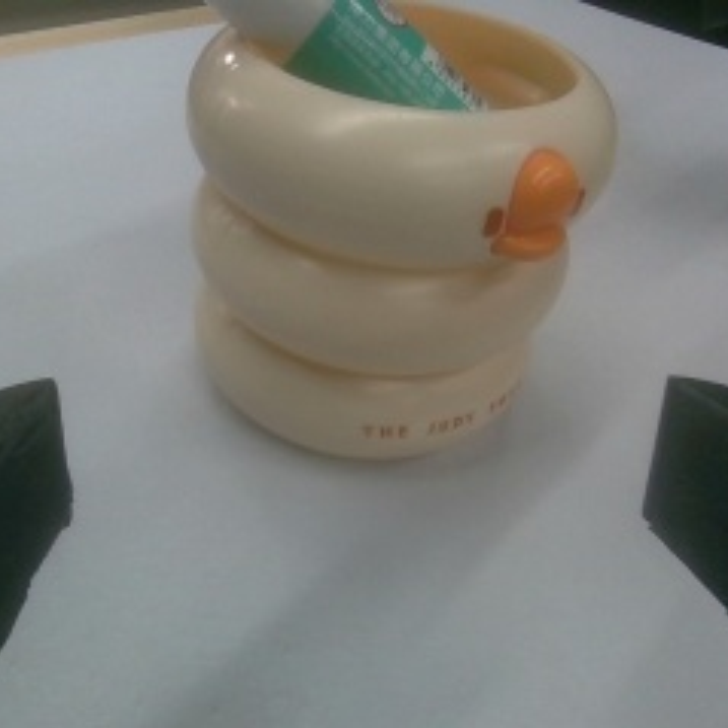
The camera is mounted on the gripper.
Question: What is the maximum extent of the small orange beak seen at [546, 202]? I need it in mm.
Answer: ~20 millimetres

